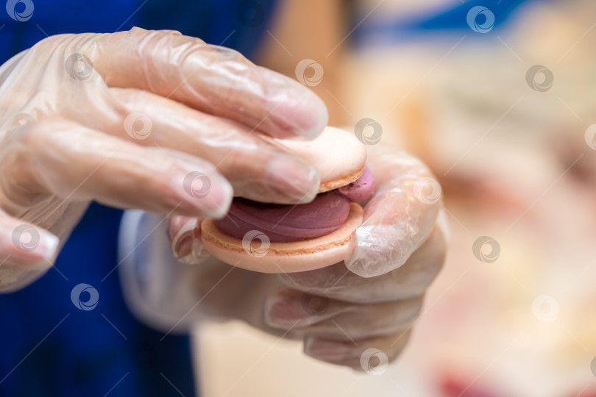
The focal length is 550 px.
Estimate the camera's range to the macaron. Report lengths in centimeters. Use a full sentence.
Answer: The depth of the macaron is 15.5 centimeters.
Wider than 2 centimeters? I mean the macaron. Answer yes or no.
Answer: yes
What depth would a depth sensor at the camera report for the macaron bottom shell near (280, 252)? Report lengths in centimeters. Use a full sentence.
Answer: The depth of the macaron bottom shell near (280, 252) is 15.3 centimeters.
